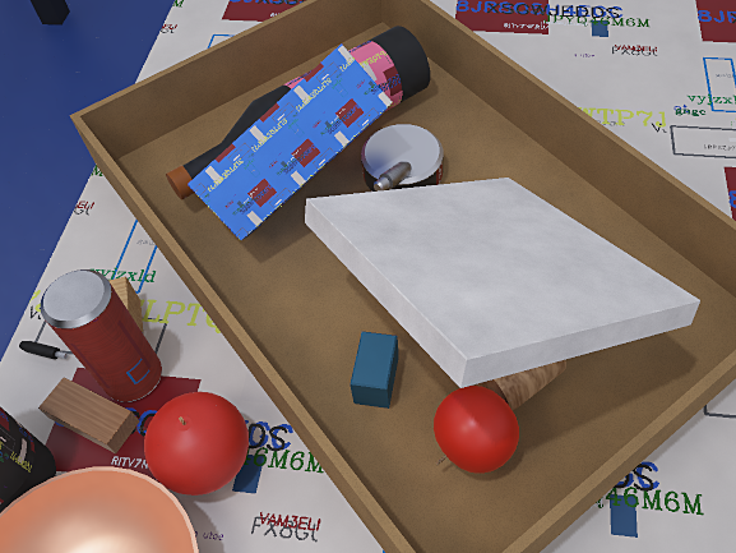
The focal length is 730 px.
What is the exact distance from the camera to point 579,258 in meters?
0.55

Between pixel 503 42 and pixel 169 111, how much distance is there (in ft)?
1.34

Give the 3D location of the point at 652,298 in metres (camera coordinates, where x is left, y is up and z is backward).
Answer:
(-0.201, -0.015, -0.506)

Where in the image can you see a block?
(375,369)

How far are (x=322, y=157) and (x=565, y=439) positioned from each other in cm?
32.8

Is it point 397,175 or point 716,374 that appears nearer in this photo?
point 716,374

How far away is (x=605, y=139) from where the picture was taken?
2.282 ft

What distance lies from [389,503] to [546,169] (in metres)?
0.39

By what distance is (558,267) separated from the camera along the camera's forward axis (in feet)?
1.74

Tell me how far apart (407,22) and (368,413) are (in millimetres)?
497

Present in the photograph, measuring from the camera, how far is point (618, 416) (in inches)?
23.81

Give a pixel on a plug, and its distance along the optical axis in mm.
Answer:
[393,176], 701 mm

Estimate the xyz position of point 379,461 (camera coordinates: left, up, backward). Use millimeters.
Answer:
(-10, -152, -599)

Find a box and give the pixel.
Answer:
(291, 143)

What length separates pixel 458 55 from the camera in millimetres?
827

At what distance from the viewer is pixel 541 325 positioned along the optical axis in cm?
45.8

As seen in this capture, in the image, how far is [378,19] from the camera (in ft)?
3.02

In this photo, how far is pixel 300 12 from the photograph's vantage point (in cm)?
84.0
